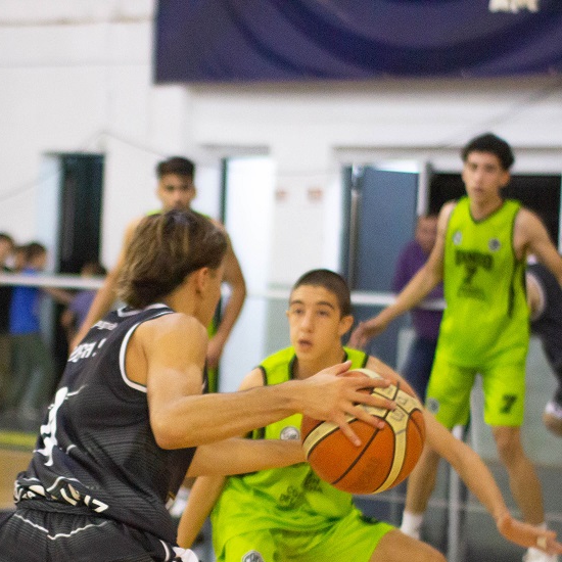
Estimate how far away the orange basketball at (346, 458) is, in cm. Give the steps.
Endpoints: (301, 434), (425, 434)
Real size ≈ 28.5 cm
Size in pixels = 425 − 301 = 124 px
Focal length ≈ 3290 px
Distance from the camera = focal length × real size / size in pixels = 3290 × 28.5 / 124 = 756.2 cm
